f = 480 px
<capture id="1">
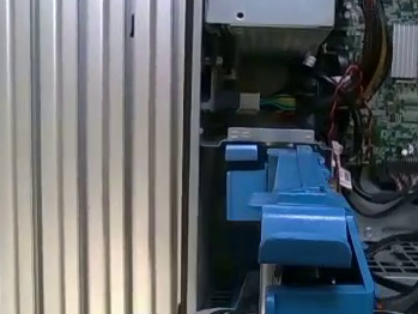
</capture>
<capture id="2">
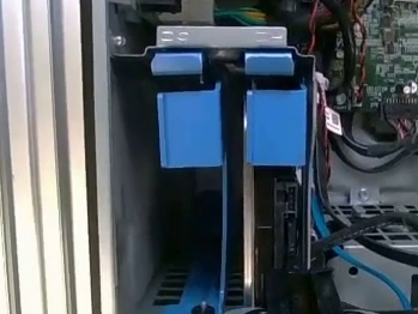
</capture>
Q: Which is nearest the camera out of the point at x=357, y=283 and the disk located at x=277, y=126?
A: The disk located at x=277, y=126.
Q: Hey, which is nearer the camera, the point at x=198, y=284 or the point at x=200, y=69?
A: The point at x=200, y=69.
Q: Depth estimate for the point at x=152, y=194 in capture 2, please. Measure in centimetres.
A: 23.4 cm.
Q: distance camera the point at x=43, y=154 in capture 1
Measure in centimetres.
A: 41.1 cm.
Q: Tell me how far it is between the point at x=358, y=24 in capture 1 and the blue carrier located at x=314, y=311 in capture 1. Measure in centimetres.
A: 30.3 cm.
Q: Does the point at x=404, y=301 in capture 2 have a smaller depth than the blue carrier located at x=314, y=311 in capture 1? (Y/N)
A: N.
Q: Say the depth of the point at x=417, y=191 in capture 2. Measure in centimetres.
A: 30.4 cm.
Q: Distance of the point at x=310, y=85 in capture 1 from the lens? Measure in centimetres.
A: 35.4 cm.
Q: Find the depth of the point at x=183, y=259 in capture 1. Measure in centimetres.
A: 23.8 cm.
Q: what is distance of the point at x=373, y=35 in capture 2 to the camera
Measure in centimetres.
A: 28.5 cm.
